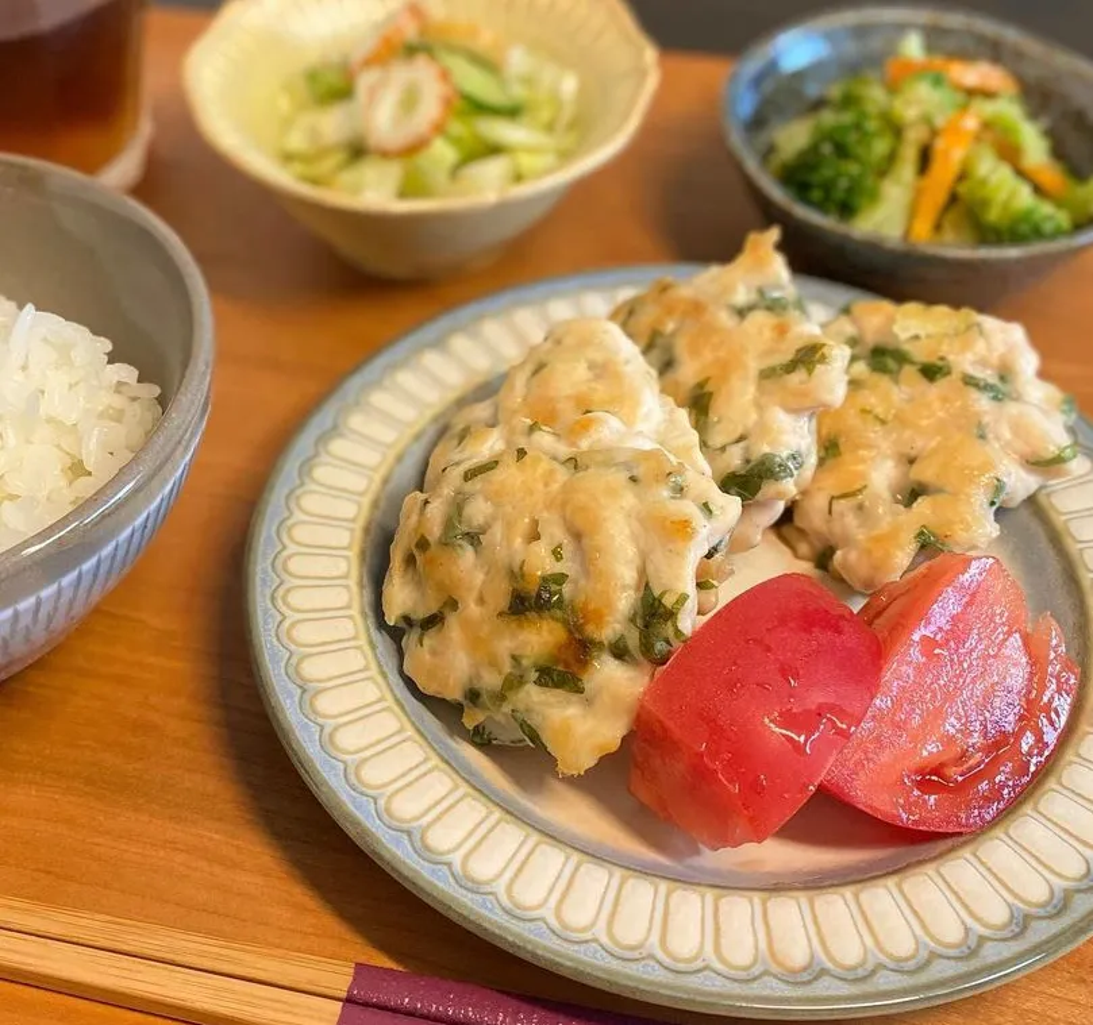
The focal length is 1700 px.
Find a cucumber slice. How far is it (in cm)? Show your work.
Position in the image: (474, 79)
Edge pixels: (416, 43), (518, 112)
Size in the image = sqrt((518 - 416)^2 + (112 - 43)^2) = 123 px
Physical size ≈ 3.2 cm
Depth = focal length * physical size / size in the image = 1700 * 3.2 / 123 = 44.2 cm
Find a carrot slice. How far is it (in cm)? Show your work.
Position in the image: (954, 73)
Edge pixels: (885, 65), (1019, 83)
Size in the image = sqrt((1019 - 885)^2 + (83 - 65)^2) = 135 px
Physical size ≈ 3.7 cm
Depth = focal length * physical size / size in the image = 1700 * 3.7 / 135 = 46.6 cm
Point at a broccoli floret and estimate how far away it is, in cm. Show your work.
Position in the image: (845, 150)
Edge pixels: (818, 208), (876, 80)
Size in the image = sqrt((876 - 818)^2 + (208 - 80)^2) = 141 px
Physical size ≈ 3.7 cm
Depth = focal length * physical size / size in the image = 1700 * 3.7 / 141 = 44.6 cm
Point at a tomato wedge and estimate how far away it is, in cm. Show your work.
Position in the image: (957, 698)
Edge pixels: (916, 828), (997, 561)
Size in the image = sqrt((997 - 916)^2 + (828 - 561)^2) = 279 px
Physical size ≈ 5.4 cm
Depth = focal length * physical size / size in the image = 1700 * 5.4 / 279 = 32.9 cm
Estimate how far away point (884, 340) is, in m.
0.374
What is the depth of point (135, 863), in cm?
32.9
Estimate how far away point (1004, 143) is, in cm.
44.9
